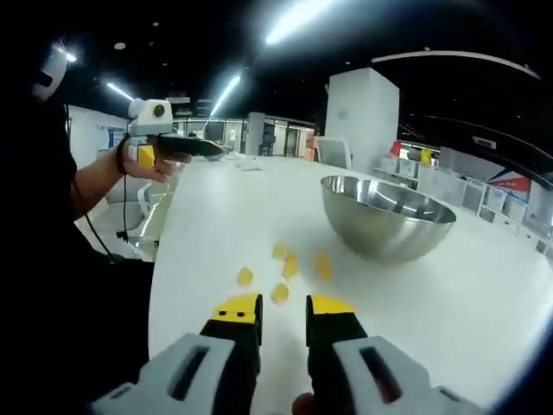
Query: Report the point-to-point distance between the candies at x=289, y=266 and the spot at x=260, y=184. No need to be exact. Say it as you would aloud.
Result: Sixteen inches.
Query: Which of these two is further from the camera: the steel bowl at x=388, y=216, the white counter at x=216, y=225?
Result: The white counter.
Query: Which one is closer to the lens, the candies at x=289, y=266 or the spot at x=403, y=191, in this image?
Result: The candies at x=289, y=266.
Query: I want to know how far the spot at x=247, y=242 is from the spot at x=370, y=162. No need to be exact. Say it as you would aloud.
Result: One hundred nineteen inches.
